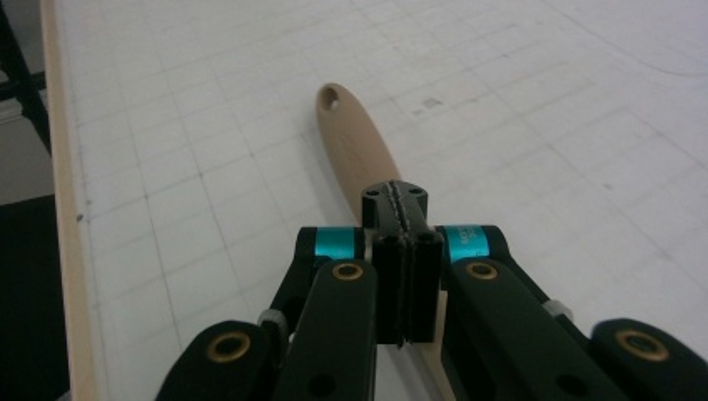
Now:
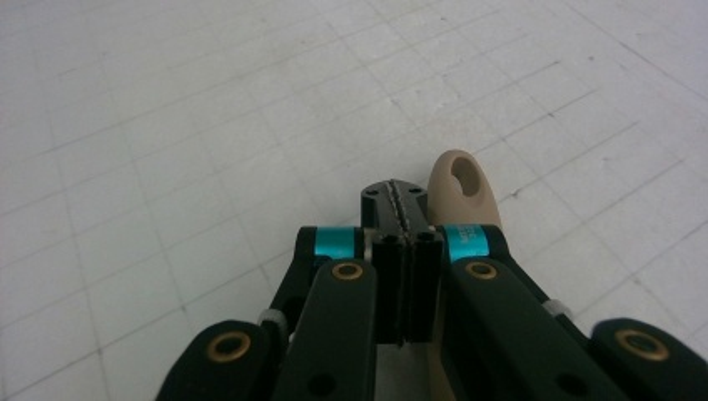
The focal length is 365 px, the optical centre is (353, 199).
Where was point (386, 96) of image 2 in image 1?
[390, 43]
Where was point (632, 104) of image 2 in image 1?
[564, 50]
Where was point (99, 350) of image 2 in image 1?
[200, 174]
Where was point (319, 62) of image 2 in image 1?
[344, 23]
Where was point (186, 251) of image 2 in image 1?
[253, 126]
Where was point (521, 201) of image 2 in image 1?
[479, 102]
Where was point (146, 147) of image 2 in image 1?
[224, 70]
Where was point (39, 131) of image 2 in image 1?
[152, 61]
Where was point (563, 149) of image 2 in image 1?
[511, 75]
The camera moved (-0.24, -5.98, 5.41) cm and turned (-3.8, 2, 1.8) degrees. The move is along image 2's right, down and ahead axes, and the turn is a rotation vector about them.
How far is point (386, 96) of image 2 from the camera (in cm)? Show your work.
In image 1: (390, 43)
Lens distortion: small
With the camera's turn undone = (390, 43) rotated by (3.8, -2, -1.8) degrees = (373, 13)
Disparity in y = 13 - 96 = -83 px
Pixels from centre = 13 - 199 = -186 px
Depth = (focal length * move down - pixels from centre * move ahead) / disparity = (365 * (-5.98) - (-186) * 5.41) / (-83) = (-2182.7 - (-1006.26)) / (-83) = -1176.44 / (-83) = 14.2 cm
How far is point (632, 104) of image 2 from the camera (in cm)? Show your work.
In image 1: (564, 50)
Lens distortion: small
With the camera's turn undone = (564, 50) rotated by (3.8, -2, -1.8) degrees = (548, 18)
Disparity in y = 18 - 104 = -86 px
Pixels from centre = 18 - 199 = -181 px
Depth = (focal length * move down - pixels from centre * move ahead) / disparity = (365 * (-5.98) - (-181) * 5.41) / (-86) = (-2182.7 - (-979.21)) / (-86) = -1203.49 / (-86) = 14.0 cm
